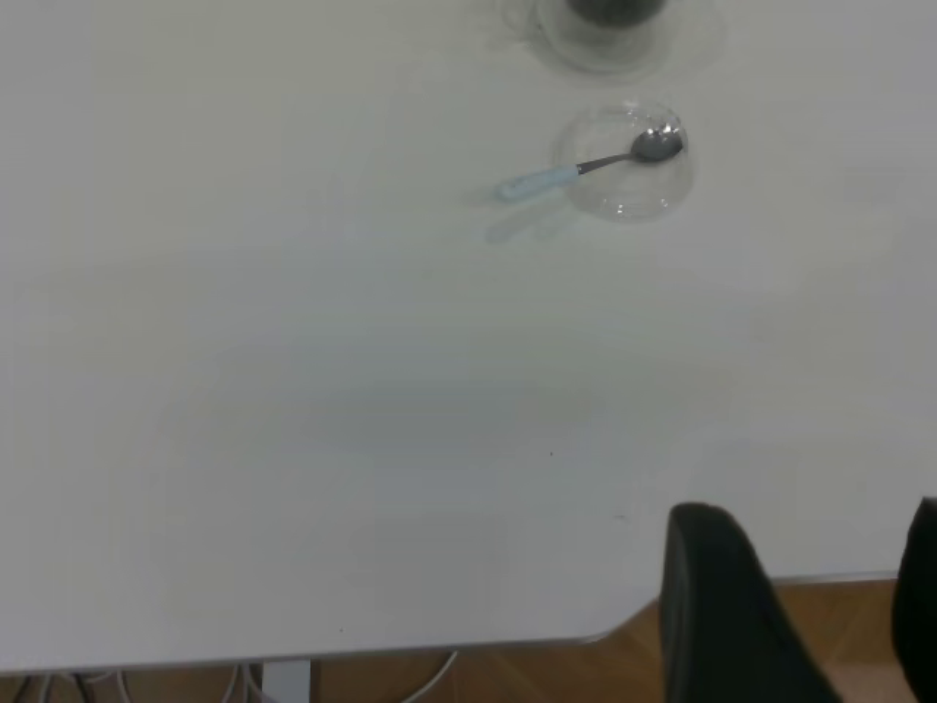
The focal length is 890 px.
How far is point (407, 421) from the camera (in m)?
0.488
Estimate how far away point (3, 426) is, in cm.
48.2
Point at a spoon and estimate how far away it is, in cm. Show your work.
Position in the image: (659, 145)
Endpoints: (498, 187), (681, 138)
Size in the image = √((681 - 498)² + (187 - 138)²) = 189 px
Real size ≈ 11.9 cm
Depth = focal length · real size / size in the image = 890 · 11.9 / 189 = 56.0 cm
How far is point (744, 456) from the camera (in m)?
0.482
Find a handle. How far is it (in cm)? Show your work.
Position in the image: (524, 186)
Endpoints: (498, 195), (577, 169)
Size in the image = √((577 - 498)² + (195 - 169)²) = 83 px
Real size ≈ 5.2 cm
Depth = focal length · real size / size in the image = 890 · 5.2 / 83 = 55.8 cm
